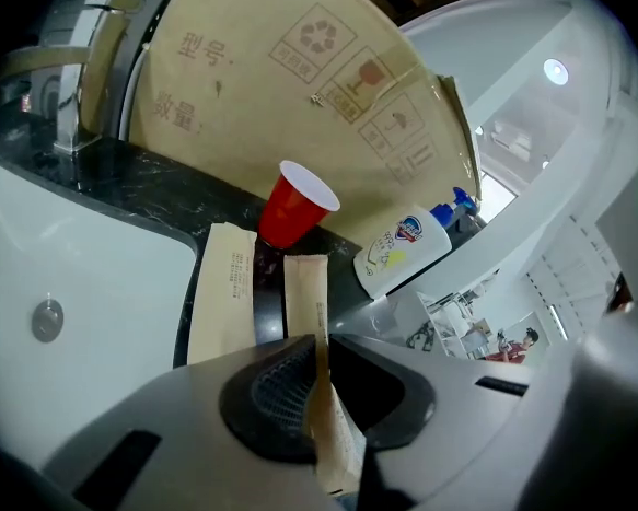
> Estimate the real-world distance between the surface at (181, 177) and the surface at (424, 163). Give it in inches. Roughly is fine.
Roughly 12 in
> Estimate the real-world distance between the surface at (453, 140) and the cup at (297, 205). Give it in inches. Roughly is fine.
Roughly 9 in
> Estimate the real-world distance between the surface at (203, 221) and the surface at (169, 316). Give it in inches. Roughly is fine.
Roughly 4 in
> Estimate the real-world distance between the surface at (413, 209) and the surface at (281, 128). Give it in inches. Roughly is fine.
Roughly 8 in
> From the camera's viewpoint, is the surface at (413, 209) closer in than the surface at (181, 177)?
Nope
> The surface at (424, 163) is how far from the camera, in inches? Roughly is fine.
Roughly 8 in
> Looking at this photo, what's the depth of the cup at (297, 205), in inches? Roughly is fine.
Roughly 6 in
